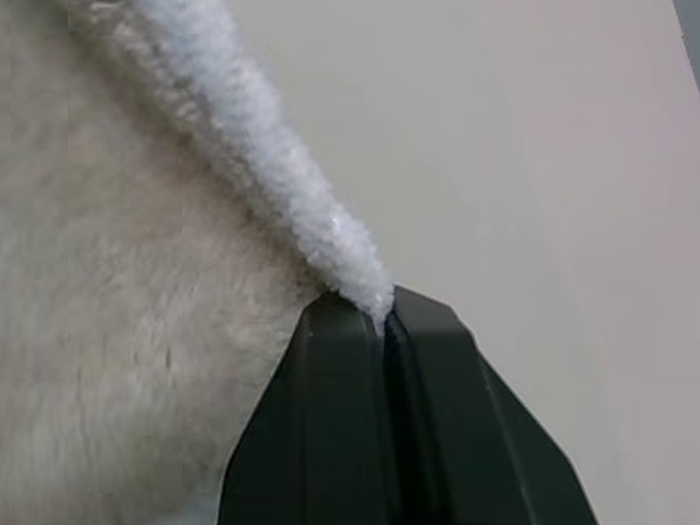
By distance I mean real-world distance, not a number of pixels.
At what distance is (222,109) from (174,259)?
21 mm

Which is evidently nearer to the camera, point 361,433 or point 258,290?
point 361,433

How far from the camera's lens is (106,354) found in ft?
0.296

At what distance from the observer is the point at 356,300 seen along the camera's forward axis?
0.275ft

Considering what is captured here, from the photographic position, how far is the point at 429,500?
2.51 inches

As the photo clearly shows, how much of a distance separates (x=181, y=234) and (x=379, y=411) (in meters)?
0.037

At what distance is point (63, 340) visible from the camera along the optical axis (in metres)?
0.089

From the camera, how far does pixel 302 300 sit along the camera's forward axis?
96 millimetres

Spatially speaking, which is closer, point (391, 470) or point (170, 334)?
point (391, 470)

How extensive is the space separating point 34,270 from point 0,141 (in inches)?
0.66

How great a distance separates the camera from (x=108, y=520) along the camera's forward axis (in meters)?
0.091

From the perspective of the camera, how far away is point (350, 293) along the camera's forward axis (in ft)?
0.275

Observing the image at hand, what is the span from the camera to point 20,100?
0.083 meters

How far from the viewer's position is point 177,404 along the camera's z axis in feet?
0.309

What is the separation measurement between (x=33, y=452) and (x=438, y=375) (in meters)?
0.054

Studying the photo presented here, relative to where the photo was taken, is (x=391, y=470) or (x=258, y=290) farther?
(x=258, y=290)

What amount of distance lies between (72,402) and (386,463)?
0.149ft

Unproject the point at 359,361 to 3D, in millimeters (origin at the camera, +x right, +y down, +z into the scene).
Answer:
(1, 11, 77)

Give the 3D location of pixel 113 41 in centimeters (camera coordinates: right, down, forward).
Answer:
(-2.8, -2.6, 8.1)

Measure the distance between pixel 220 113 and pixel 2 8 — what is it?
0.029 meters

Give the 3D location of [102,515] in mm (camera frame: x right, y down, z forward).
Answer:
(-33, 33, 91)
